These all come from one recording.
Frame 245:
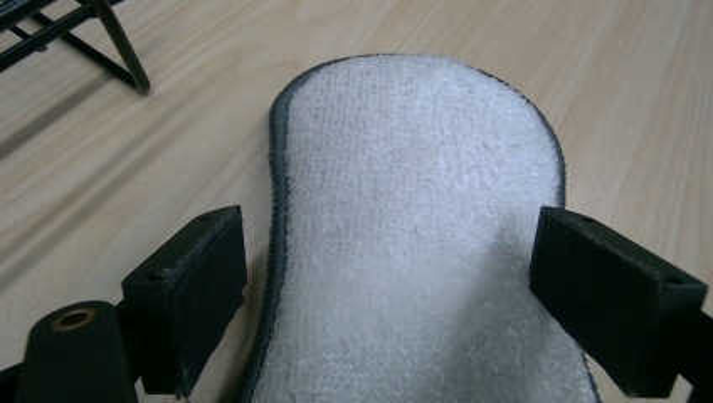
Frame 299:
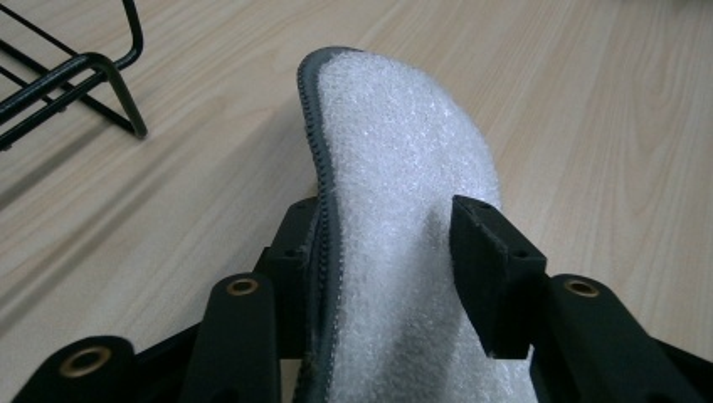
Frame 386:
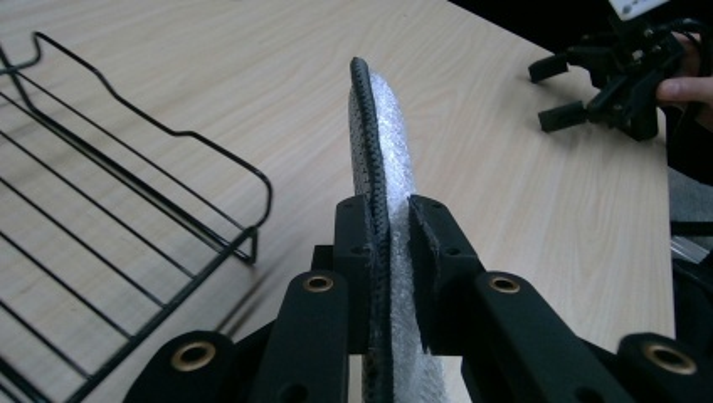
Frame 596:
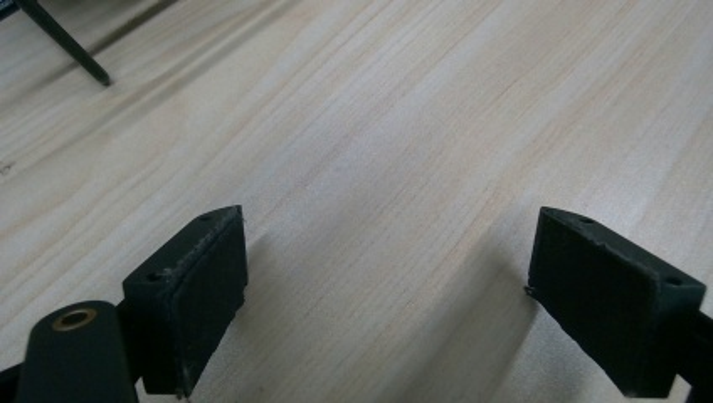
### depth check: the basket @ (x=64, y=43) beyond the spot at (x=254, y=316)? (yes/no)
Yes.

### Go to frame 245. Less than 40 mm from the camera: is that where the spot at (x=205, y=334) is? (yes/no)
No.

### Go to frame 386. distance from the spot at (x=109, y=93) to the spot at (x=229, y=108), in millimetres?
87 mm.

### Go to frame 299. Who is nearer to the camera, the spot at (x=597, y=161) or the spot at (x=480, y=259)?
The spot at (x=480, y=259).

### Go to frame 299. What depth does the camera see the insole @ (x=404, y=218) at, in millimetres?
106 mm.

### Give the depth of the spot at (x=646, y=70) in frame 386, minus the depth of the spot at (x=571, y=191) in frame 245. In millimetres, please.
204 mm.

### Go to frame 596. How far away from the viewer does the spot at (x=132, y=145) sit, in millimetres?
119 mm.

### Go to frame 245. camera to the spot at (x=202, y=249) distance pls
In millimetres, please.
70 mm.

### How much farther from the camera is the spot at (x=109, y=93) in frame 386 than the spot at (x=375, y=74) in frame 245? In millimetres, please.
153 mm.

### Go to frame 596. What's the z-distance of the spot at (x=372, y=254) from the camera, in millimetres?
109 mm.

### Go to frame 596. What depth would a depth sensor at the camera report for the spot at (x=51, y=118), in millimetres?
122 mm.

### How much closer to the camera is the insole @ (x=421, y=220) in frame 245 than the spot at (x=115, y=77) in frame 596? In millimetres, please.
32 mm.

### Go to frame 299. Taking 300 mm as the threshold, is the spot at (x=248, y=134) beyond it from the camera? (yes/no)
No.

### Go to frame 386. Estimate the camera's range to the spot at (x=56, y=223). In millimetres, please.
206 mm.

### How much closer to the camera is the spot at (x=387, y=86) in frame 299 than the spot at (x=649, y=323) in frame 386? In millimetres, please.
125 mm.

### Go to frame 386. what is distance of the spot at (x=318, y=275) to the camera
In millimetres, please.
74 mm.

